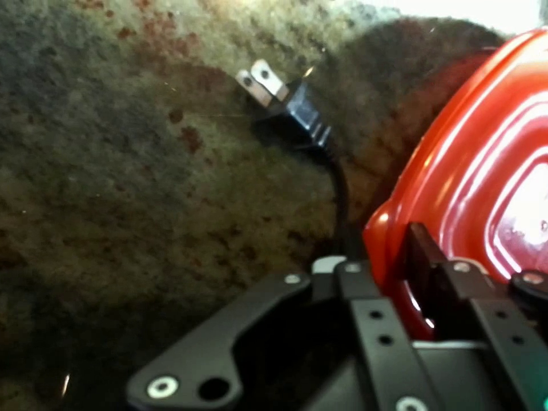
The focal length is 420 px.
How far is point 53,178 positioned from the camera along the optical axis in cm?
17.4

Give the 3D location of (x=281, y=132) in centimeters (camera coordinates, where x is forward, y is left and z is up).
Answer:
(18.2, -0.3, 3.2)

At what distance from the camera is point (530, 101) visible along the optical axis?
0.548ft

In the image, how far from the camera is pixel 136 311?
0.612ft

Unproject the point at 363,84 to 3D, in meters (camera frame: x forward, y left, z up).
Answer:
(0.188, -0.041, 0.055)

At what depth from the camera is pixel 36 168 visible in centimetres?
17.2

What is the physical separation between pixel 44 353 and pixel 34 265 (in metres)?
0.04

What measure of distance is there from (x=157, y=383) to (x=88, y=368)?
123 millimetres

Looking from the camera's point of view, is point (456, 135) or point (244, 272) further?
point (244, 272)

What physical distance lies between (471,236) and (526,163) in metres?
0.04

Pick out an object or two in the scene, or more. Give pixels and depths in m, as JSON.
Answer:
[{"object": "black plug", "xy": [296, 114], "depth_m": 0.168}]

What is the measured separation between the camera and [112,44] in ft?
0.56

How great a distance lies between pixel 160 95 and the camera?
17.5cm

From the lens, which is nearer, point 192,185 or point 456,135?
point 456,135

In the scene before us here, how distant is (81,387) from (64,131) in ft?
0.36

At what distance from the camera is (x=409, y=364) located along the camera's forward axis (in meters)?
0.08

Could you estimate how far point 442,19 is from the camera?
18.9cm
